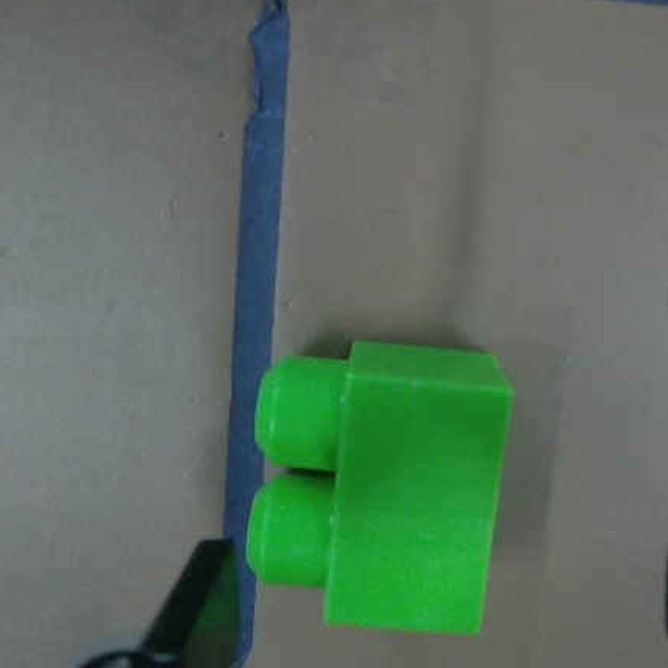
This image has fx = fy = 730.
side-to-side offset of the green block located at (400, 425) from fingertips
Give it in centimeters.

1.1 left

